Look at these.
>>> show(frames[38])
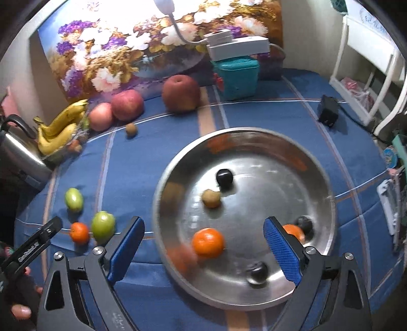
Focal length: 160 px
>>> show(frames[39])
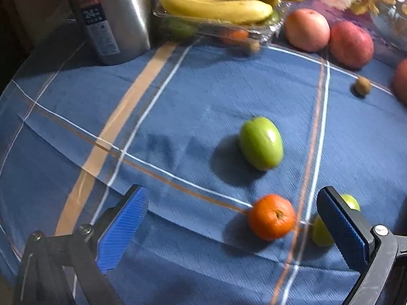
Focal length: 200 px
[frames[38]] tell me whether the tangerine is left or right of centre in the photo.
left
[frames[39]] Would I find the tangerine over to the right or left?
right
